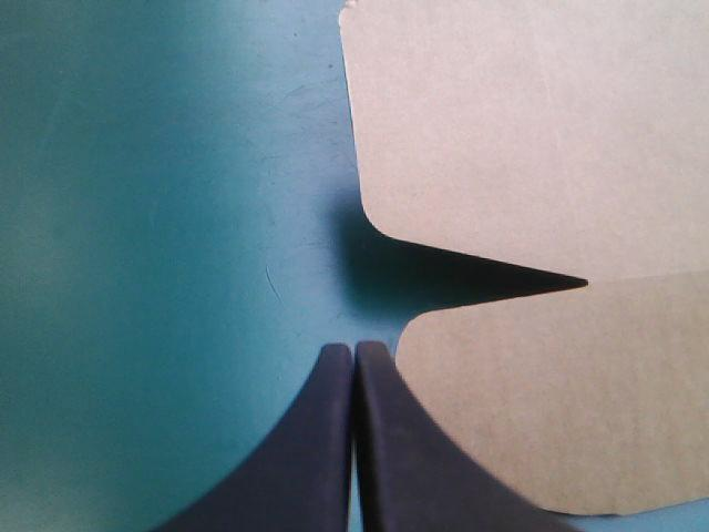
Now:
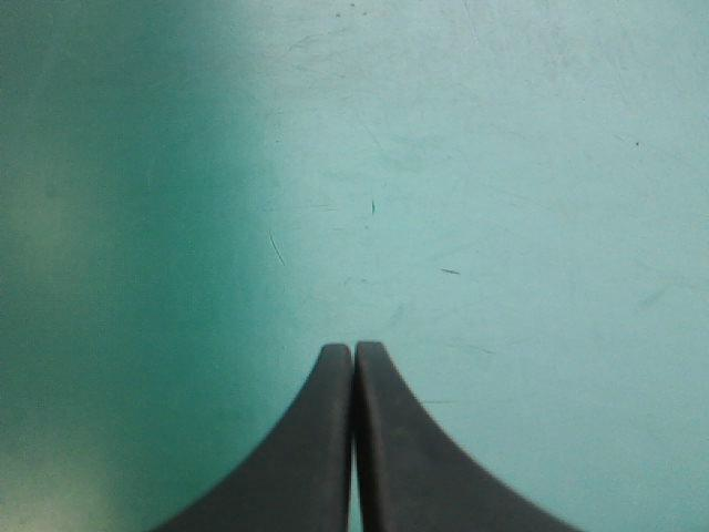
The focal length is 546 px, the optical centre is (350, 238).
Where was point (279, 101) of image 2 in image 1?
[275, 146]
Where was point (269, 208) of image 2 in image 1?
[265, 246]
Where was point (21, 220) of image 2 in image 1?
[30, 258]
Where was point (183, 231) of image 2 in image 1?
[183, 268]
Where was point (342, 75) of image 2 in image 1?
[334, 122]
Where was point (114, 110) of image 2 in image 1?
[120, 154]
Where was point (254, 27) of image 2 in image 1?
[251, 77]
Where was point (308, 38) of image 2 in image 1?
[302, 87]
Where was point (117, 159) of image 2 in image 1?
[122, 200]
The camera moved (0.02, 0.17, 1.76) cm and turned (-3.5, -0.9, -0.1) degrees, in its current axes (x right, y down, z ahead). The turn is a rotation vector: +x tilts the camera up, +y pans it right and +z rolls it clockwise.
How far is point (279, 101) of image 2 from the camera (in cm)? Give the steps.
In image 1: (275, 146)
Lens distortion: small
Corrected for the turn = (275, 146) rotated by (3.5, 0.9, 0.1) degrees = (283, 111)
Disparity in y = 111 - 101 = 10 px
Pixels from centre = 111 - 238 = -127 px
Depth = (focal length * move down - pixels from centre * move ahead) / disparity = (546 * 0.17 - (-127) * 1.76) / 10 = (92.82 - (-223.52)) / 10 = 316.34 / 10 = 31.6 cm
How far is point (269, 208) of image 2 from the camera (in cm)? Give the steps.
In image 1: (265, 246)
Lens distortion: small
Corrected for the turn = (265, 246) rotated by (3.5, 0.9, 0.1) degrees = (274, 213)
Disparity in x = 274 - 269 = 5 px, too small to triangulate
Depth: about 28.2 cm
